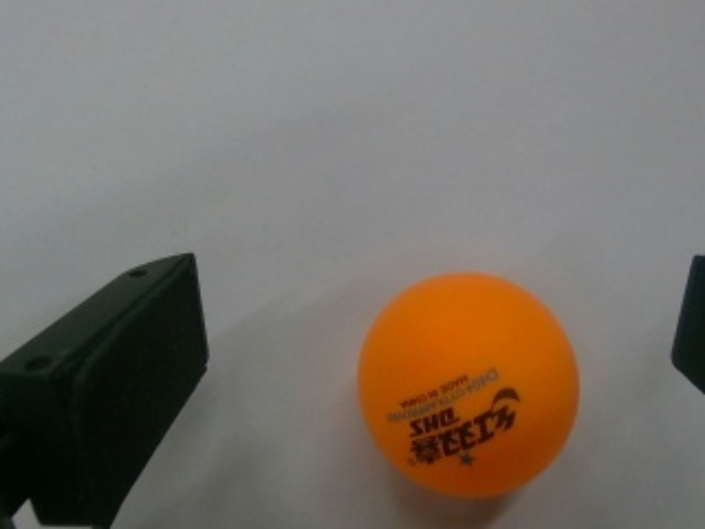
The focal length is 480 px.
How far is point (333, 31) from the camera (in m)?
0.163
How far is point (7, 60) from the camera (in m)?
0.142
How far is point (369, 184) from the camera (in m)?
0.134
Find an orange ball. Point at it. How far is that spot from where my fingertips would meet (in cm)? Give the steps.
Where the fingertips would meet: pixel (430, 273), depth ≈ 11.2 cm
Orange ball: pixel (468, 360), depth ≈ 7.3 cm
Ahead = object depth - fingertip depth = 7.3 - 11.2 = -3.9 cm
Right of the fingertips ≈ 0.2 cm
Down from the fingertips ≈ 1.3 cm
Total distance = √(ahead² + right² + down²) = √((-3.9)² + 0.2² + 1.3²) = 4.1 cm
